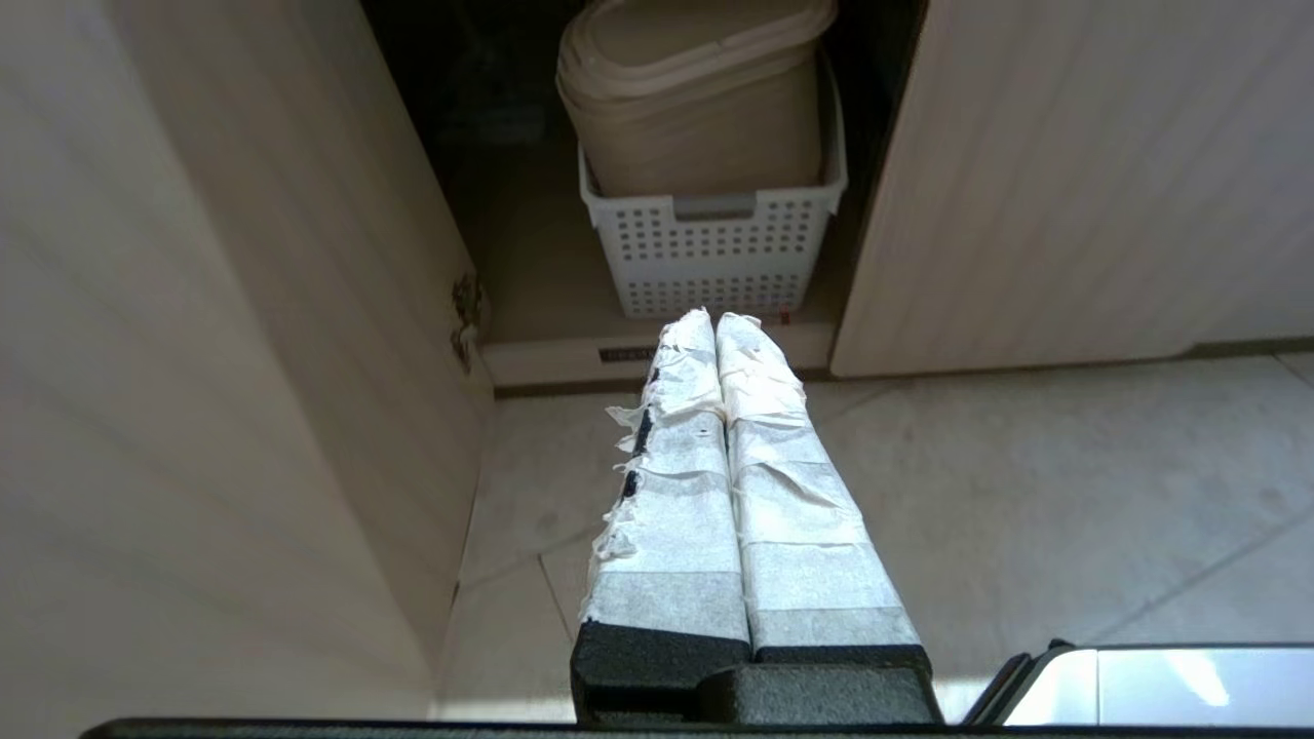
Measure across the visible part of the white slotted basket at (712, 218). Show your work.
Physical size ≈ 25.5 cm
Edges: (605, 257), (847, 171)
Size in the image = sqrt((847 - 605)^2 + (257 - 171)^2) = 257 px
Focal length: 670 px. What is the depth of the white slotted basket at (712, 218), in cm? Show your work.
Distance from the camera = focal length * physical size / size in the image = 670 * 25.5 / 257 = 66.5 cm
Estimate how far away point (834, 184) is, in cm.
62.5
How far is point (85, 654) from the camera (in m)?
0.29
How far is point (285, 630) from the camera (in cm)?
41.4
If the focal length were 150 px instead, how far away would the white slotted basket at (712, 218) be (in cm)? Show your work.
Distance from the camera = focal length * physical size / size in the image = 150 * 25.5 / 257 = 14.9 cm
